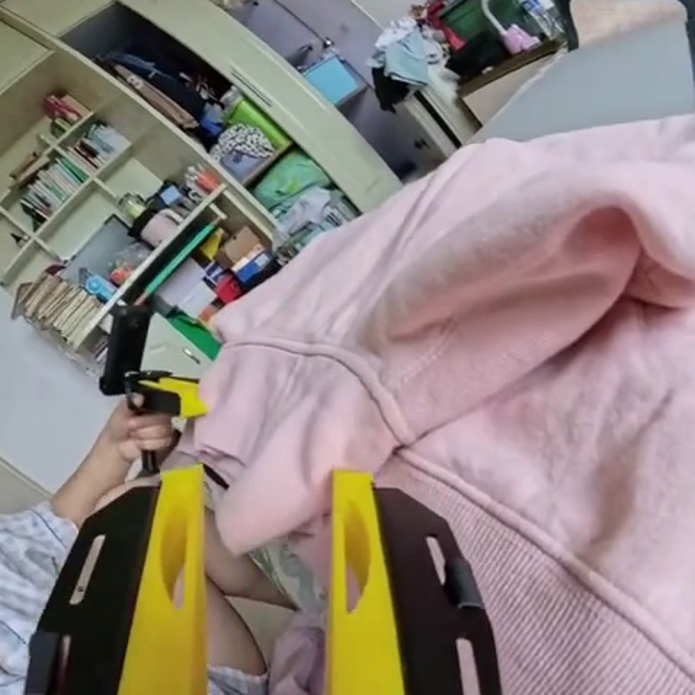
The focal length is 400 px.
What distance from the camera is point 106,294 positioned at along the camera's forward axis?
2.088m

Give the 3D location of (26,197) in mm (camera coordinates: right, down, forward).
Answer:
(-1979, -1162, 2129)

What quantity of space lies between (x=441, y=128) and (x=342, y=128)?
0.736 metres

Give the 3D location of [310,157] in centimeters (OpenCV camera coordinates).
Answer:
(-18.9, -122.4, 256.0)

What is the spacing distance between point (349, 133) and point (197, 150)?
101.5cm

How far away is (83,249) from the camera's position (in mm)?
2280

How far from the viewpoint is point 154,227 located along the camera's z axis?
7.326ft

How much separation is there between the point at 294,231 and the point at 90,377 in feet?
5.634

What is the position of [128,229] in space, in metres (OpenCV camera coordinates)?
(-1.344, -0.842, 2.395)

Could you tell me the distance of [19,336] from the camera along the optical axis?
219.2cm

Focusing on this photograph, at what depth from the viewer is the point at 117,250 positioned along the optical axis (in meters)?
2.358

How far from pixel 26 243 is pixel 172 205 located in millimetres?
1000

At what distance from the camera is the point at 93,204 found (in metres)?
2.420

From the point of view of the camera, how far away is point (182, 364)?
7.141 feet

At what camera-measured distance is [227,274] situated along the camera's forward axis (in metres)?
2.664

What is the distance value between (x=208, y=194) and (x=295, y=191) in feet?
1.729

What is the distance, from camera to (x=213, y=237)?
102.25 inches

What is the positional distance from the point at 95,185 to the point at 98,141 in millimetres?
321
